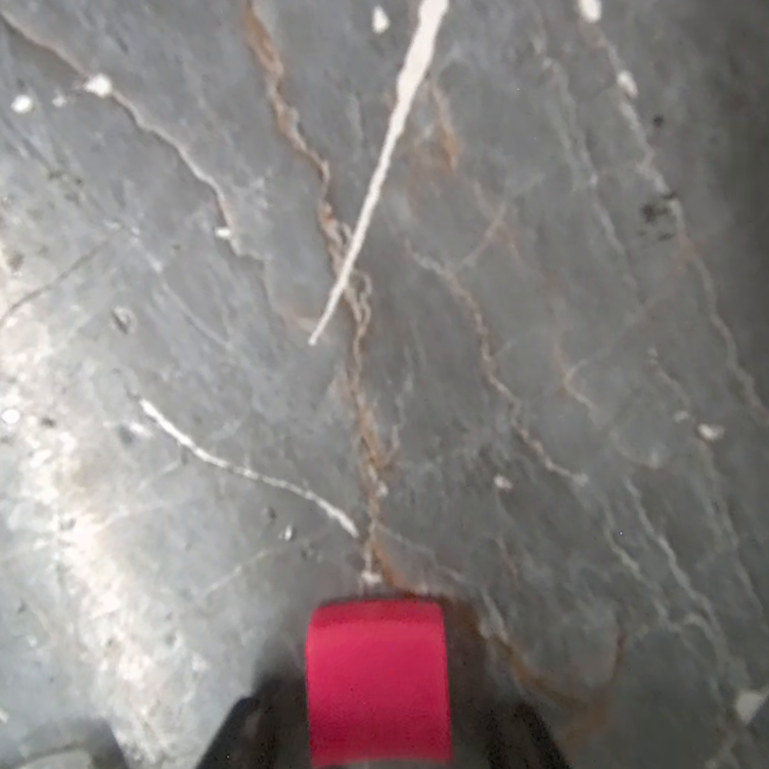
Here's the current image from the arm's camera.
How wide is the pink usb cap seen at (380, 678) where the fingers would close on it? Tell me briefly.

The pink usb cap seen at (380, 678) is approximately 1.8 centimeters in width.

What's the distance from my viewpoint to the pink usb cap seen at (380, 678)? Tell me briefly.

The depth of the pink usb cap seen at (380, 678) is 8.9 centimeters.

